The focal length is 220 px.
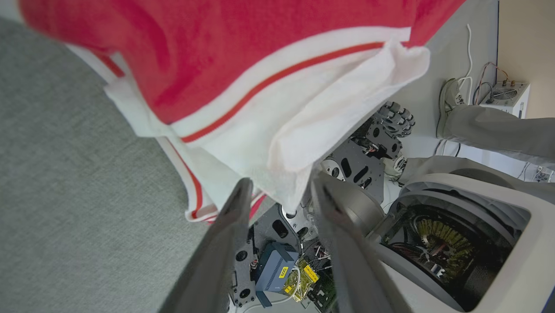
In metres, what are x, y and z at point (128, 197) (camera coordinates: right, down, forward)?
(-0.075, 0.021, 0.107)

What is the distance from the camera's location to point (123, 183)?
10.3 centimetres

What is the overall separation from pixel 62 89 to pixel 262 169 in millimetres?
92

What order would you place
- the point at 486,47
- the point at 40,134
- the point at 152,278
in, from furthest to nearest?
the point at 486,47 → the point at 152,278 → the point at 40,134

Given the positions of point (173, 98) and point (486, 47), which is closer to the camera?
point (173, 98)

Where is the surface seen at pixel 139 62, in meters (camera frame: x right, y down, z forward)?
(-0.052, -0.036, 0.079)

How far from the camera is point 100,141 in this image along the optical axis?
3.59 inches

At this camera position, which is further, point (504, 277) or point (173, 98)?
point (504, 277)

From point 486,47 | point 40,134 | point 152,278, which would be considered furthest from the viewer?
point 486,47

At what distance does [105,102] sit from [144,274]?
4.27 inches

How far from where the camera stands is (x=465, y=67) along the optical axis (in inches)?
19.84

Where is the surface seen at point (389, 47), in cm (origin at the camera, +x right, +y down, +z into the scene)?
(7.2, -7.0, 13.6)

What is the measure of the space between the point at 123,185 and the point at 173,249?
59 millimetres

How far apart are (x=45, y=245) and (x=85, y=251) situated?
1.7 cm

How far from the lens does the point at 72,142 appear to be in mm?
86

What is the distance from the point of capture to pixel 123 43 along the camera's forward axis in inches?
2.90

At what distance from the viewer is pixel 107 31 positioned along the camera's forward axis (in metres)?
0.071

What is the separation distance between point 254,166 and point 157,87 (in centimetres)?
6.0

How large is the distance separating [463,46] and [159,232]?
2.188 feet

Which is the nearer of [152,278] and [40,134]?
[40,134]

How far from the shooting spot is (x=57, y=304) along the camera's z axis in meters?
0.111

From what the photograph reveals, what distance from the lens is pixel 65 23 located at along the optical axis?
6.7 centimetres

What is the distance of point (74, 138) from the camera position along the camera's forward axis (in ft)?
0.283
